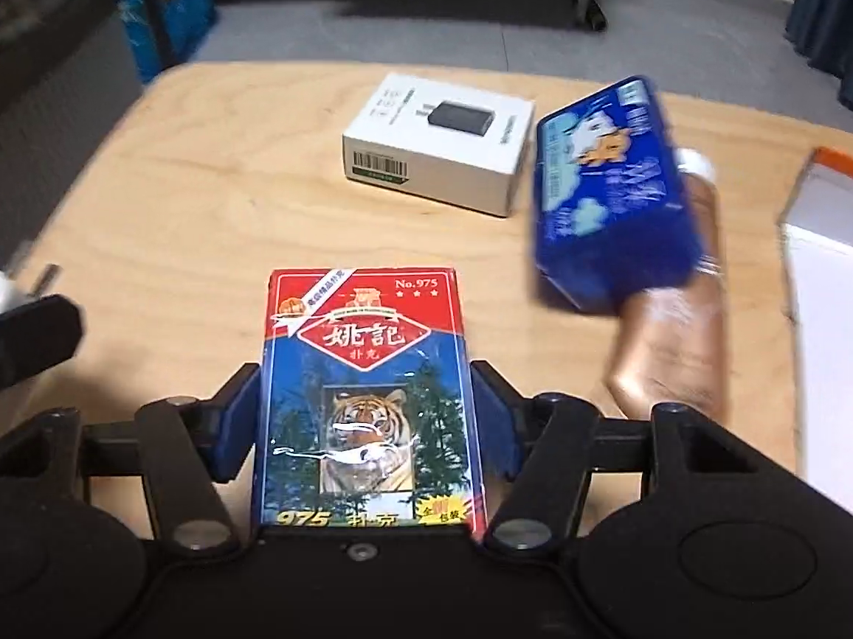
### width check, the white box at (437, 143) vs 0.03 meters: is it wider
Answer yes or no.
Yes.

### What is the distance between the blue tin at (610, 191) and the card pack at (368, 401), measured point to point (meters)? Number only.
0.113

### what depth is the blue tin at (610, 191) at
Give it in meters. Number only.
0.177

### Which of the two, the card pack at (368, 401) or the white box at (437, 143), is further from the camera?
white box

